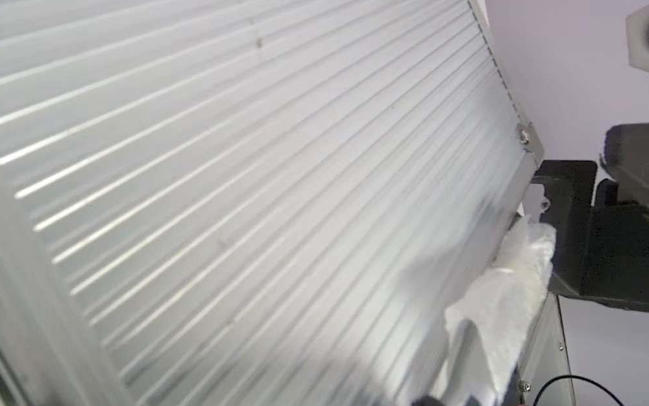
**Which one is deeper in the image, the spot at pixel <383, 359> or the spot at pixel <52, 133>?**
The spot at pixel <383, 359>.

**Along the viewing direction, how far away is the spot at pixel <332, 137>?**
~9.9 centimetres.

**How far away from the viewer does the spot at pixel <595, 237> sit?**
~25.4 centimetres.

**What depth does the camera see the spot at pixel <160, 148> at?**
~6.7 centimetres.

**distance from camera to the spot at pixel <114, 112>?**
~6.1 centimetres.

